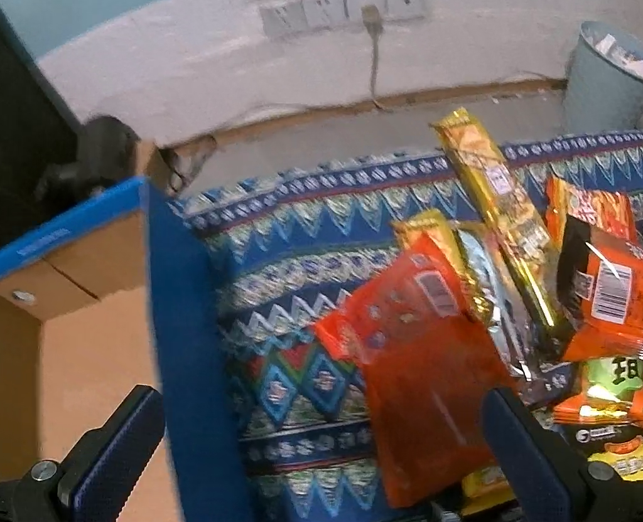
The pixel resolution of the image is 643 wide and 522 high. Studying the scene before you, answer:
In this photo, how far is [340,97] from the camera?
868 mm

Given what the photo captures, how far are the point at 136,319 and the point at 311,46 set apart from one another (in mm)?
676

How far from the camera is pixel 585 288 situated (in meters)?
0.185

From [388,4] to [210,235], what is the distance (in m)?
0.644

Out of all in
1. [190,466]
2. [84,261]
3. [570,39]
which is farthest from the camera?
[570,39]

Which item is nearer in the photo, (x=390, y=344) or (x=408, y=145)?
(x=390, y=344)

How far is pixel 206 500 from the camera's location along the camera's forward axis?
15.9 cm

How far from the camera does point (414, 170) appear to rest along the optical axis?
0.322 metres

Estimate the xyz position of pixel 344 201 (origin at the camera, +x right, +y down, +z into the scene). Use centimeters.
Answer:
(1.9, -4.9, 31.8)

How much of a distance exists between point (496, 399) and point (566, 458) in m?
0.031

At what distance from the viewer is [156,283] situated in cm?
20.2

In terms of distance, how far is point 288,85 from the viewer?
81.6cm

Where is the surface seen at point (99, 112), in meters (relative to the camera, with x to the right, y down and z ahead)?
(-0.524, -0.358, 0.758)

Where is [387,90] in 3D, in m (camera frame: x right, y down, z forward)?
(0.160, -0.414, 0.862)

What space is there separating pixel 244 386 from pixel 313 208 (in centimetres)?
15.1

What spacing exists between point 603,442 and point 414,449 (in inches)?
5.69

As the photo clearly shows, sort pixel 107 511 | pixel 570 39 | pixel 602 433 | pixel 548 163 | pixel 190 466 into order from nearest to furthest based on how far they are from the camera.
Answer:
pixel 107 511 → pixel 190 466 → pixel 602 433 → pixel 548 163 → pixel 570 39

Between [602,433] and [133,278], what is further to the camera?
[133,278]

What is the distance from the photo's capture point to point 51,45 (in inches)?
22.35

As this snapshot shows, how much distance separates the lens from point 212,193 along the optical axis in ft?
1.140

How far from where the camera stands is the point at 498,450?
0.088 m

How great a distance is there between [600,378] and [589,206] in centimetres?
13.9

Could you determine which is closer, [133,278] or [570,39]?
[133,278]
